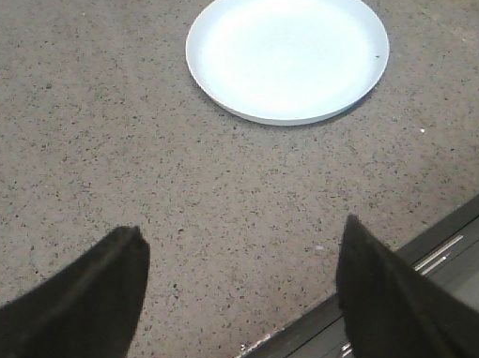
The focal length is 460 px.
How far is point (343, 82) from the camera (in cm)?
40.5
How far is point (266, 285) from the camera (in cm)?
31.2
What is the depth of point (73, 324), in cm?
8.1
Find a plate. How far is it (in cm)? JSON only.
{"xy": [285, 52], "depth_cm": 43.1}
